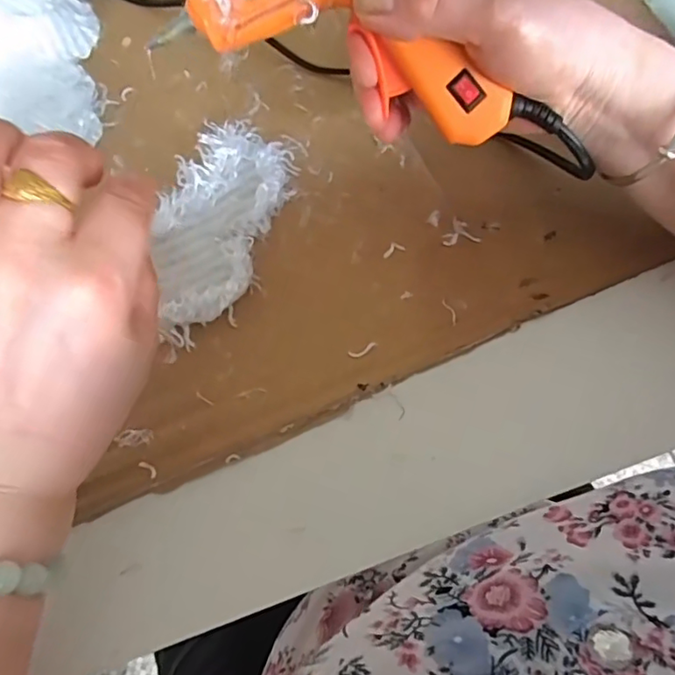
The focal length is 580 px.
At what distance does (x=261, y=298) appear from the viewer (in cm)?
29.4

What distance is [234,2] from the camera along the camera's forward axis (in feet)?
0.767

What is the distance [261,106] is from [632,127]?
0.197 metres

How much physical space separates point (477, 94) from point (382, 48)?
0.148 feet

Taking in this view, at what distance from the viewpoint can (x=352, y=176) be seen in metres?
0.324

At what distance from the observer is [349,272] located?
0.302 meters

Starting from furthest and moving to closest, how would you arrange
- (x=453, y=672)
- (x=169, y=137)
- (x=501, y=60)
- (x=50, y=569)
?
(x=169, y=137)
(x=501, y=60)
(x=50, y=569)
(x=453, y=672)

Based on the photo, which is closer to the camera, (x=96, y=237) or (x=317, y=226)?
(x=96, y=237)

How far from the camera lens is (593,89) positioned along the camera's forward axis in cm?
25.0

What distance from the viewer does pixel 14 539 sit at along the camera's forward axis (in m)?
0.194

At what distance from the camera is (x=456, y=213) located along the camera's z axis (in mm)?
321

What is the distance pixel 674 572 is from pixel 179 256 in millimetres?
250

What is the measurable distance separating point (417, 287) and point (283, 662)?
0.715 feet

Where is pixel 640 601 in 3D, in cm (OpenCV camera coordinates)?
(10.2, 8.9, 19.5)

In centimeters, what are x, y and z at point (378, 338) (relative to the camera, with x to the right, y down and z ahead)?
(2.1, 0.0, 29.2)

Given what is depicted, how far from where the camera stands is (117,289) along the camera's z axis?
193 mm

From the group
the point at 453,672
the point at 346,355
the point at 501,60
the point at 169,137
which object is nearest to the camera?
the point at 453,672

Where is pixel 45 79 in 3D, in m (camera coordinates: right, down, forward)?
(-0.150, -0.133, 0.302)

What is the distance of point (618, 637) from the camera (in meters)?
0.189

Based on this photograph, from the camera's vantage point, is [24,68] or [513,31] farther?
[24,68]

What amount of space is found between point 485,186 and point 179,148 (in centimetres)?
17.3

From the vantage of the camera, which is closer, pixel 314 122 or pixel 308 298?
pixel 308 298

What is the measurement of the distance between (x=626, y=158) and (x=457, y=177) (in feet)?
0.287
